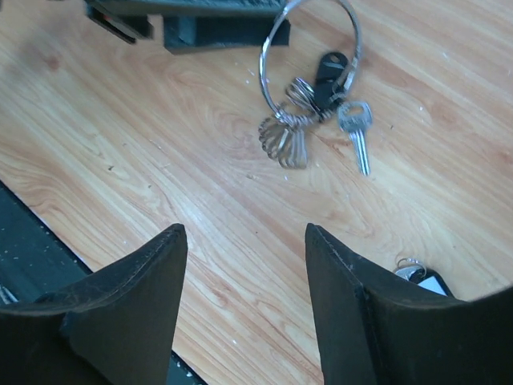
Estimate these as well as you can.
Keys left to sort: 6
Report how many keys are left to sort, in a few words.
6 keys

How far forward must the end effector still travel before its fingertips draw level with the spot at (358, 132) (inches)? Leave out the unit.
4

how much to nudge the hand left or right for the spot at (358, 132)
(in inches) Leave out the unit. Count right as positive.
3

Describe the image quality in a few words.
Well lit, slightly soft focus

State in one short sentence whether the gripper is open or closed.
The gripper is open.

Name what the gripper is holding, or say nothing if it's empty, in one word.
Nothing

